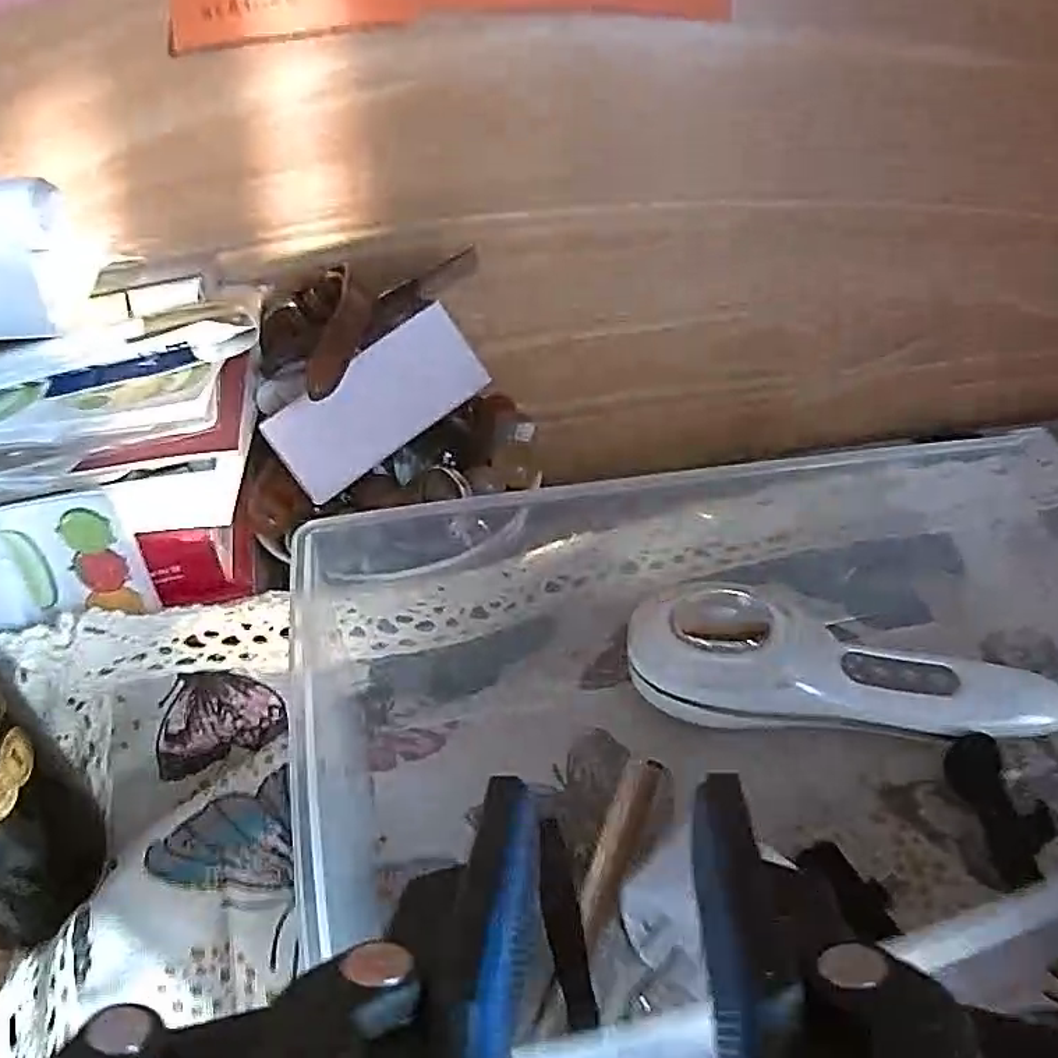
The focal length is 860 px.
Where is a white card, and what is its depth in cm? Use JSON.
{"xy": [404, 381], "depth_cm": 26.2}
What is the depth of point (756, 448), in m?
0.413
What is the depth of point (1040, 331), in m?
0.420
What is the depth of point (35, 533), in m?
0.199
